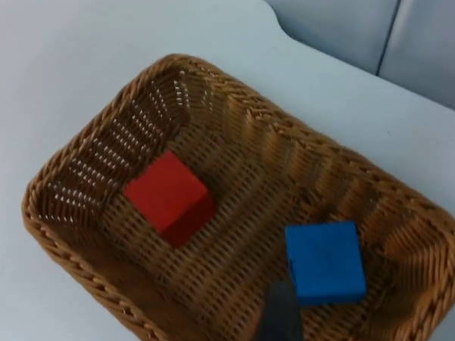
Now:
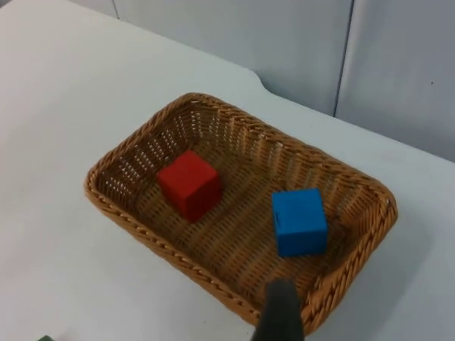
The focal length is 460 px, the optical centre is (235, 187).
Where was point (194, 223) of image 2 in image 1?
[180, 248]
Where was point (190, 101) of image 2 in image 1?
[171, 68]
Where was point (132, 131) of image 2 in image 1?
[99, 101]
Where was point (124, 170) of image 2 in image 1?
[81, 174]
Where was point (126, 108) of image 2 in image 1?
[91, 64]
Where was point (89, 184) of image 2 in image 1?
[28, 208]
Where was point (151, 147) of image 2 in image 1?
[118, 137]
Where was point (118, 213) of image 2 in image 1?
[67, 256]
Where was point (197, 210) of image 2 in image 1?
[182, 235]
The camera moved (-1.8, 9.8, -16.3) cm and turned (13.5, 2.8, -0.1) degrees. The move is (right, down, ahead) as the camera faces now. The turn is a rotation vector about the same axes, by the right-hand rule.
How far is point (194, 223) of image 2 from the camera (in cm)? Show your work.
Same point in image 1: (180, 248)
Lens distortion: small
Without the rotation = (180, 248) rotated by (-13.5, -2.8, 0.1) degrees = (153, 365)
Parallax in y = 365 − 223 = 142 px
Pixels from centre = 365 − 187 = 178 px
Depth = (focal length × move down − pixels from centre × move ahead) / parallax = (460 × 9.8 − 178 × (-16.3)) / 142 = (4508 − (-2901.4)) / 142 = 7409.4 / 142 = 52.2 cm
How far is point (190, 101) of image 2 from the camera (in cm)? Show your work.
Same point in image 1: (171, 68)
Lens distortion: small
Without the rotation = (171, 68) rotated by (-13.5, -2.8, 0.1) degrees = (150, 178)
Parallax in y = 178 − 101 = 77 px
Pixels from centre = 178 − 187 = -9 px
Depth = (focal length × move down − pixels from centre × move ahead) / parallax = (460 × 9.8 − (-9) × (-16.3)) / 77 = (4508 − 146.7) / 77 = 4361.3 / 77 = 56.6 cm
